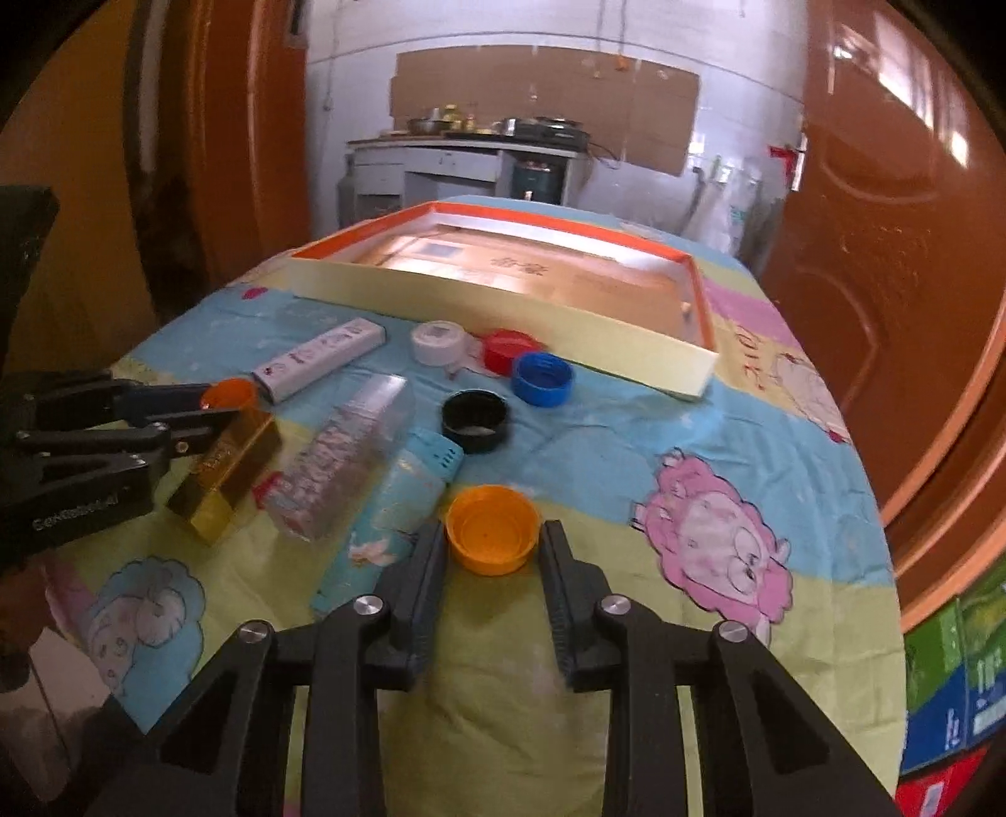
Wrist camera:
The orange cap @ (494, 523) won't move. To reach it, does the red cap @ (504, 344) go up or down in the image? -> down
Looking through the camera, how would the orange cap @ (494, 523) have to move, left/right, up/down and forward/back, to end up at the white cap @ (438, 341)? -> 1.2 inches to the left / 3.0 inches up / 2.9 inches forward
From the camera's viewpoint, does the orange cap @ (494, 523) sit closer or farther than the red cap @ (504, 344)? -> closer
